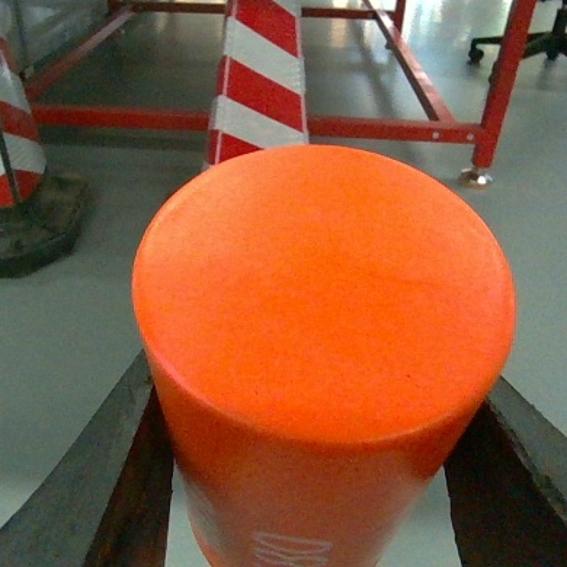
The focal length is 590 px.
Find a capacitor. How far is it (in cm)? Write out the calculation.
Location: (324, 306)
Endpoints: (147, 355), (508, 355)
Size in pixels = 508 - 147 = 361 px
True size ≈ 3.9 cm
Distance = focal length × true size / size in pixels = 590 × 3.9 / 361 = 6.4 cm
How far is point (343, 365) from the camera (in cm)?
6.2
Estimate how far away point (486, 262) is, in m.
0.070
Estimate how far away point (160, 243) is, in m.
0.070
